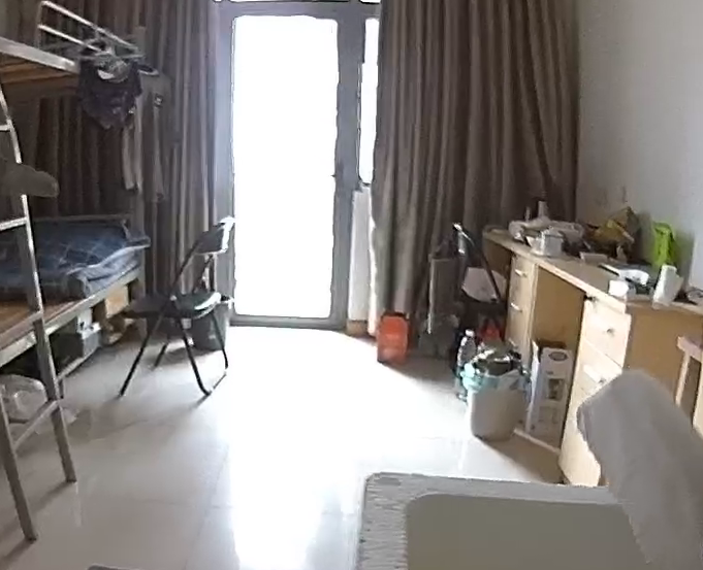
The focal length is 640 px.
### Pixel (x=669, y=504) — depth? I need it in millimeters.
164 millimeters

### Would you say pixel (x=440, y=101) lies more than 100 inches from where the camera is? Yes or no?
yes

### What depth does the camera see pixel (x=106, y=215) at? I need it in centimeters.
345.4 centimeters

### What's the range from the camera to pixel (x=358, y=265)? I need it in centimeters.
376.3 centimeters

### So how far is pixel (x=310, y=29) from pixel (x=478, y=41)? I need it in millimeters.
959 millimeters

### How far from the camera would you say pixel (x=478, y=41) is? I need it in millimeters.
3424 millimeters

